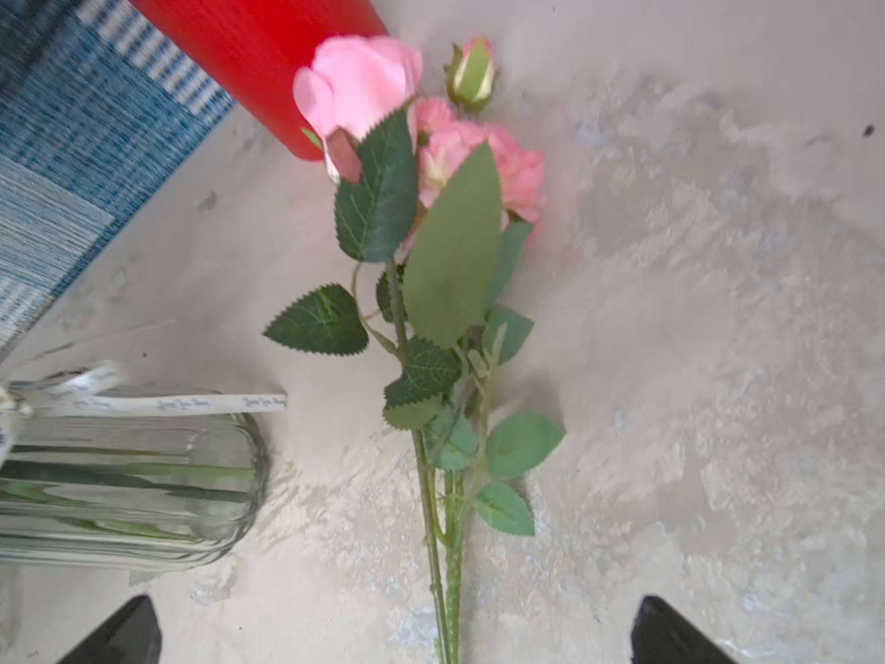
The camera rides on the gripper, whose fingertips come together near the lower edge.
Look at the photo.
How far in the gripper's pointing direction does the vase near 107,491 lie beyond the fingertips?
10.7 centimeters
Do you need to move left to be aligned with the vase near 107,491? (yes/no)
yes
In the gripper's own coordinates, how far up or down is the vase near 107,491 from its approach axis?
down: 5.7 centimeters
